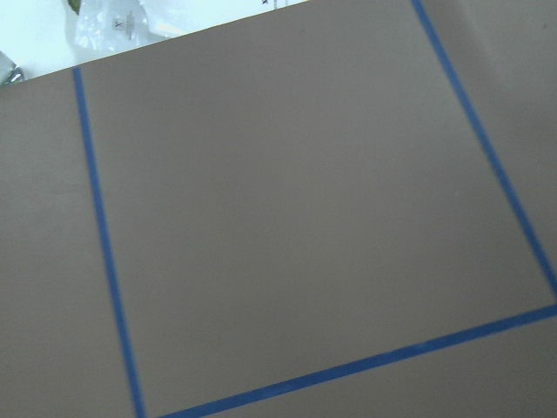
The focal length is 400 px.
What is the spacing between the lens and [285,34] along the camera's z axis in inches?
18.05

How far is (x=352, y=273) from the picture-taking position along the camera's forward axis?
1.255 feet

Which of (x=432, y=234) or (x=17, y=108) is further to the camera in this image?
(x=17, y=108)

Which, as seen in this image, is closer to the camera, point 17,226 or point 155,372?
point 155,372

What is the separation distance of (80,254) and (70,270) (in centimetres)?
1.8

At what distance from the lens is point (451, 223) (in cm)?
38.7

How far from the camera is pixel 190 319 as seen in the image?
1.263ft

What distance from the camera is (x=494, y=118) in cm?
41.1

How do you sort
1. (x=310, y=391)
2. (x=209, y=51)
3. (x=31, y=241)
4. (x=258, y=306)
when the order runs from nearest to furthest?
(x=310, y=391) → (x=258, y=306) → (x=31, y=241) → (x=209, y=51)

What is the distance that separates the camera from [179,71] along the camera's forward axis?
1.502 ft

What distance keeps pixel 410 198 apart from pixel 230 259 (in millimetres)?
186

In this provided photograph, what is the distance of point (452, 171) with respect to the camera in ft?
1.312

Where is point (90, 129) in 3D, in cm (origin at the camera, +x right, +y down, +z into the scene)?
(-20.9, -9.1, 44.9)

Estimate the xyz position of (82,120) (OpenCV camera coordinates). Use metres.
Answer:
(-0.220, -0.101, 0.452)

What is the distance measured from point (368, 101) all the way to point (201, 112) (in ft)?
0.590

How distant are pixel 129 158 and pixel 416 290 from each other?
321 millimetres

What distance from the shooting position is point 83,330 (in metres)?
0.391

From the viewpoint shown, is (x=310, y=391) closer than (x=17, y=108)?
Yes

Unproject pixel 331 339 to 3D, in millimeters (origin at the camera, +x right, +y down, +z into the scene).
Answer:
(48, 116, 369)

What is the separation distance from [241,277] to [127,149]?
189 mm

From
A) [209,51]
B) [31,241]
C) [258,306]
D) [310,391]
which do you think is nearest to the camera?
[310,391]

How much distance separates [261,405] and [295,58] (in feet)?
1.163

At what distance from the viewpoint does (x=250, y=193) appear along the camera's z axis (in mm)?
413
